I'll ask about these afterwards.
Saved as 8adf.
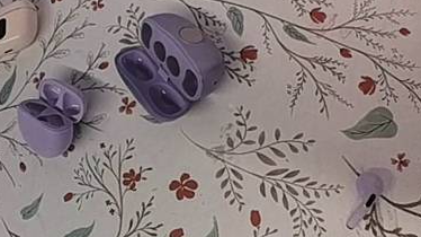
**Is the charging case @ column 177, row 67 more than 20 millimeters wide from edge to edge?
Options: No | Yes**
Yes

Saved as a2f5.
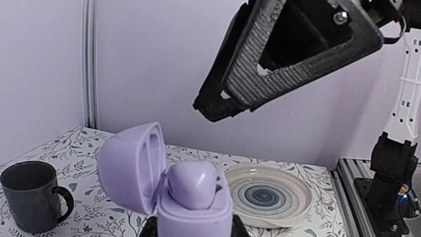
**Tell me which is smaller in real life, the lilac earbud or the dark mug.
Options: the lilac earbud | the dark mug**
the lilac earbud

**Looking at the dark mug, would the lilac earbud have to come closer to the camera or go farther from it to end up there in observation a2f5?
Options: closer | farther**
farther

